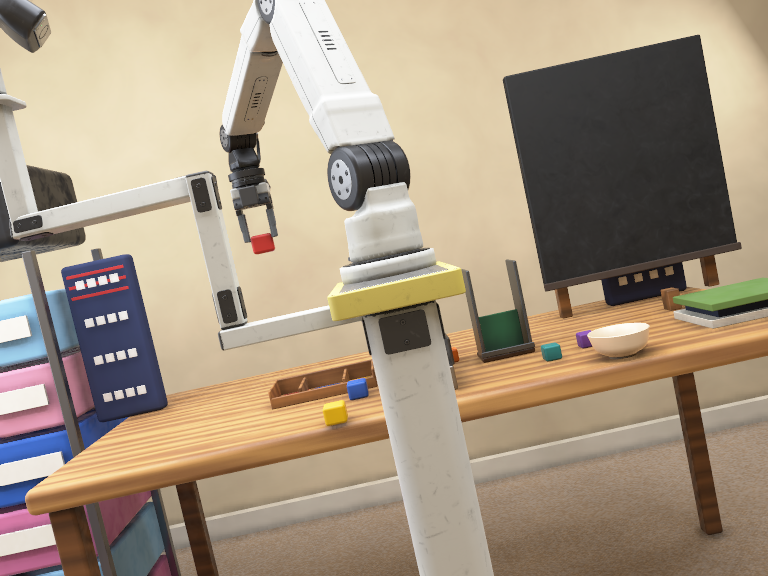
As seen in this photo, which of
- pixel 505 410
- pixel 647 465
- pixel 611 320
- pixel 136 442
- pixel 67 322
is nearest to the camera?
pixel 505 410

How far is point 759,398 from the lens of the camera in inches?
114.06

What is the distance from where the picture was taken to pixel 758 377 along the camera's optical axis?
294.2 cm

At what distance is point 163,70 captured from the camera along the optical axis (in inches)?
110.56

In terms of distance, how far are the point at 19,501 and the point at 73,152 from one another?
1.562 meters

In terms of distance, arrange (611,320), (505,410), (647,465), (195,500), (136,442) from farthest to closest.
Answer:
(647,465), (195,500), (611,320), (136,442), (505,410)

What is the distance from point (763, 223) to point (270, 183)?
2.039 metres

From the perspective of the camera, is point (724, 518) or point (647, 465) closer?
point (724, 518)

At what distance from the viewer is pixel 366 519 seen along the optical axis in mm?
2758

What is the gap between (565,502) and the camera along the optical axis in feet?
8.273

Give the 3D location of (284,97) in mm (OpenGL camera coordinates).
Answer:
(-401, 769, -2825)

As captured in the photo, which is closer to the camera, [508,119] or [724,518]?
[724,518]

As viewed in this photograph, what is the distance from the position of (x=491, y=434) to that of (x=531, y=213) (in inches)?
53.91

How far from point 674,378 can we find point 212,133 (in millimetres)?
1944

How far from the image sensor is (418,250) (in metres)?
0.955

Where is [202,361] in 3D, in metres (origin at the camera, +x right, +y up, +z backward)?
(-0.750, -0.304, -2.892)

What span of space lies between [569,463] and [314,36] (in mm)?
2332

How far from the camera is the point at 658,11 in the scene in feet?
9.284

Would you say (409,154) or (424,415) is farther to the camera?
(409,154)

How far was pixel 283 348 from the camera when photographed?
289.5 centimetres

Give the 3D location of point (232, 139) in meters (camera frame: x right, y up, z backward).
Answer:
(-0.283, 0.277, -1.306)

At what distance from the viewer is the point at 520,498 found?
2641 millimetres

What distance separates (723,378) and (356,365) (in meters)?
1.966
